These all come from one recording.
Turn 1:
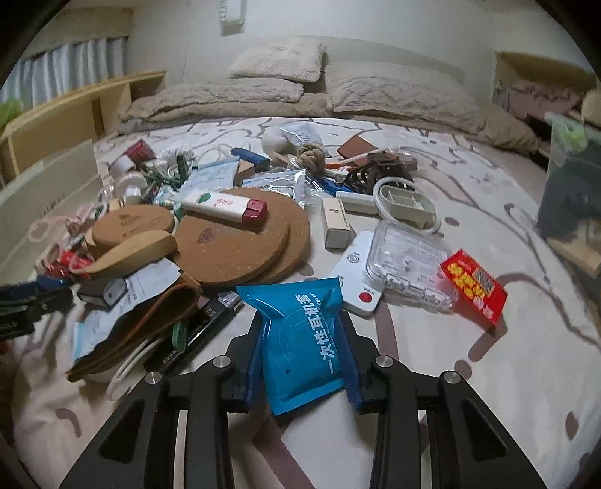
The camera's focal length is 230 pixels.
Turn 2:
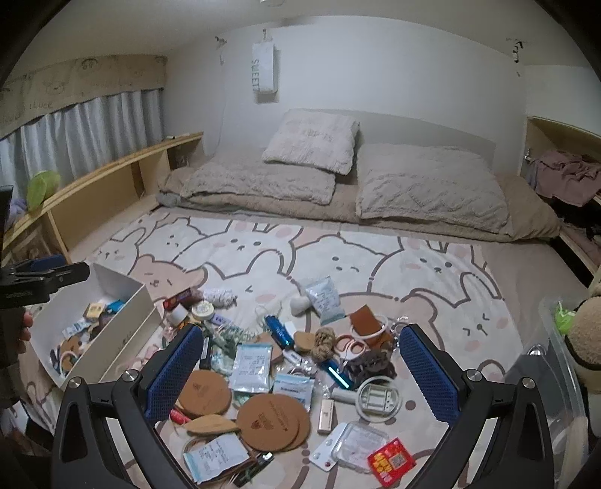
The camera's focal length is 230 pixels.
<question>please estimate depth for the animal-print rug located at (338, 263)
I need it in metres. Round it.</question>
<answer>0.64</answer>
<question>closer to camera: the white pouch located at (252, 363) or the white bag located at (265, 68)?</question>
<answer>white pouch</answer>
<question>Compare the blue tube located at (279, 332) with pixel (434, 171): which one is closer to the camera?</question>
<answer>blue tube located at (279, 332)</answer>
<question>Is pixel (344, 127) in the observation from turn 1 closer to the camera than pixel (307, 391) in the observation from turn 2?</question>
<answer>No.</answer>
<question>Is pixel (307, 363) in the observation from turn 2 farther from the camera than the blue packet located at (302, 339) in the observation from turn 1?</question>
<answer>Yes.</answer>
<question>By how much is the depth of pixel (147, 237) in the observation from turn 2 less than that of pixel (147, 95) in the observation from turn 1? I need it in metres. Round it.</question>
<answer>0.17</answer>
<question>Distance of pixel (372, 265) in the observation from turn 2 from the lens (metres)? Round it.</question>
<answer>0.63</answer>
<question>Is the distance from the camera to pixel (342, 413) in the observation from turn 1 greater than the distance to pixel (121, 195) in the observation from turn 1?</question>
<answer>No.</answer>
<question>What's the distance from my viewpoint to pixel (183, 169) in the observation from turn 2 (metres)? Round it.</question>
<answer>1.00</answer>
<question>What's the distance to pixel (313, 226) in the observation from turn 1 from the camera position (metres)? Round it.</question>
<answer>0.20</answer>
